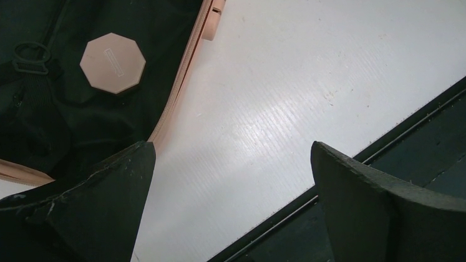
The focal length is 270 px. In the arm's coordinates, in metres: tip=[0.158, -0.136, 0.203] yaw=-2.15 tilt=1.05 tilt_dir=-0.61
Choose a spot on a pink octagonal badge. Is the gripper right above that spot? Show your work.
Pink octagonal badge: at (112, 62)
Spot straight below the gripper: (224, 155)
Offset right in the picture ~ -0.125 m
Offset up in the picture ~ 0.100 m
Picture right, in the arm's axes = (cos(yaw), sin(yaw)) = (cos(-2.15), sin(-2.15)) = (-0.547, -0.837)
Picture up, in the arm's axes = (-sin(yaw), cos(yaw)) = (0.837, -0.547)
Move = offset right * picture right + offset up * picture up = -0.125 * (-0.547, -0.837) + 0.100 * (0.837, -0.547) = (0.152, 0.050) m
New position = tip + move = (0.158, -0.136) + (0.152, 0.050) = (0.310, -0.086) m
Distance to move = sqrt(0.152**2 + 0.050**2) = 0.160 m
Lined up (within 0.02 m)? 0.160 >= 0.02, so no
